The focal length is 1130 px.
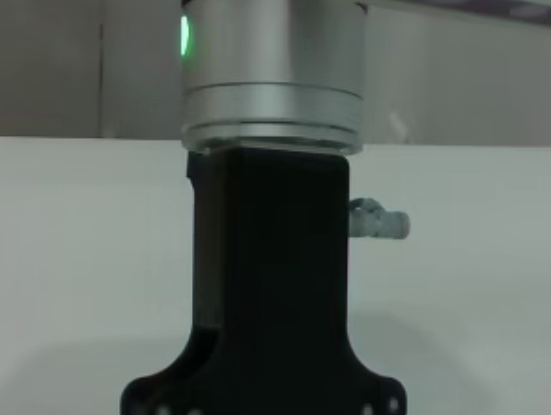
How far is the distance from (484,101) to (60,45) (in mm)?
730

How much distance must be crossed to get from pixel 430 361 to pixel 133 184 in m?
0.224

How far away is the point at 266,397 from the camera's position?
0.308m

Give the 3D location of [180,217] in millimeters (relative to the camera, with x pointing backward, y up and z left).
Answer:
(-635, -6, 53)

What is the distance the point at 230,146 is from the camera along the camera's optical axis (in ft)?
0.992

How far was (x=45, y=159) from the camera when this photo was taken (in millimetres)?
681

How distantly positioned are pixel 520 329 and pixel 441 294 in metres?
0.046

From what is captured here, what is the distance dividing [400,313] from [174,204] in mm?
157

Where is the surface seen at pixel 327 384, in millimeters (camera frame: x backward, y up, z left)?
(-316, -50, -15)

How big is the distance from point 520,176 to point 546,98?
288 mm

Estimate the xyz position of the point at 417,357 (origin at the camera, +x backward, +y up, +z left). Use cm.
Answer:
(-53.1, -7.1, -6.7)

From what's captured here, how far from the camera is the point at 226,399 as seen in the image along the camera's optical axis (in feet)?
0.997

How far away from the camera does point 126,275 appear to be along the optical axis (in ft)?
1.878

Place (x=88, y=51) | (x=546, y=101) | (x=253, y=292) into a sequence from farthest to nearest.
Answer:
(x=88, y=51) → (x=546, y=101) → (x=253, y=292)

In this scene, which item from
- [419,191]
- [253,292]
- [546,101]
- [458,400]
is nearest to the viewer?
[253,292]

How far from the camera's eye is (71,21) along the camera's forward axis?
5.362 ft

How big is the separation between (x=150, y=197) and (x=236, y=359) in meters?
0.358

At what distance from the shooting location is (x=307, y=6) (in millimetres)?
296

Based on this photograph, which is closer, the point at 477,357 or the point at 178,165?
the point at 477,357

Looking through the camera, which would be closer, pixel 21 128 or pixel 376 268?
pixel 376 268

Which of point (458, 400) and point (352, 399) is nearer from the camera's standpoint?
point (352, 399)

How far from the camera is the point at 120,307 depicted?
544 millimetres

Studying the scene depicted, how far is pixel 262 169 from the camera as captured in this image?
30.2 centimetres
